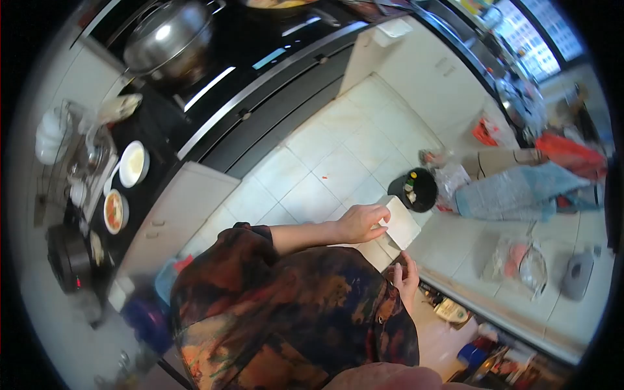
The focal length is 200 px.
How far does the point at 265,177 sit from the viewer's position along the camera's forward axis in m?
1.28

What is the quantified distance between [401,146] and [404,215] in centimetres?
54.2

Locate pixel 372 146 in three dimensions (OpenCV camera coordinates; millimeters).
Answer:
(397, -388, 1304)

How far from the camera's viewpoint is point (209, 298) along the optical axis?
0.16 metres

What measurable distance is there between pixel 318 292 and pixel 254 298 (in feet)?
0.29

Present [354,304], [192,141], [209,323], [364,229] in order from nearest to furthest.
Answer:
1. [209,323]
2. [354,304]
3. [364,229]
4. [192,141]

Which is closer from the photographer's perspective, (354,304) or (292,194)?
(354,304)

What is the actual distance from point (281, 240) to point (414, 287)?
1.068 feet

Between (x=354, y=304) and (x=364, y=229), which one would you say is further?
(x=364, y=229)

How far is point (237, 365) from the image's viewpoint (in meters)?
0.12

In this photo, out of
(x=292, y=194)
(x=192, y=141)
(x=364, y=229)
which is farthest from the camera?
(x=292, y=194)

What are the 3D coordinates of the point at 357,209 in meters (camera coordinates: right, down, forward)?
(0.090, 0.015, 0.412)

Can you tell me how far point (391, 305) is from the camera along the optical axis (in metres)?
0.28

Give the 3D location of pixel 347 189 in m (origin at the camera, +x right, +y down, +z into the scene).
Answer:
(0.210, -0.086, 1.293)

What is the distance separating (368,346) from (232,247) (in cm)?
22.5

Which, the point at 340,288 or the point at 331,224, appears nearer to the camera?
the point at 340,288

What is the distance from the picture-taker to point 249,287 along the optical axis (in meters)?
0.19

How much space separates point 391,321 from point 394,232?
0.93 metres

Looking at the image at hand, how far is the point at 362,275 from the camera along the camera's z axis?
30.1 cm

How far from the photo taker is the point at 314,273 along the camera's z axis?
0.843ft

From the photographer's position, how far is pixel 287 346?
0.473 feet

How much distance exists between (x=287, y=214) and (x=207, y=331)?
3.832 ft

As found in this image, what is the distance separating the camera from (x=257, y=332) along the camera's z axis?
0.15 m
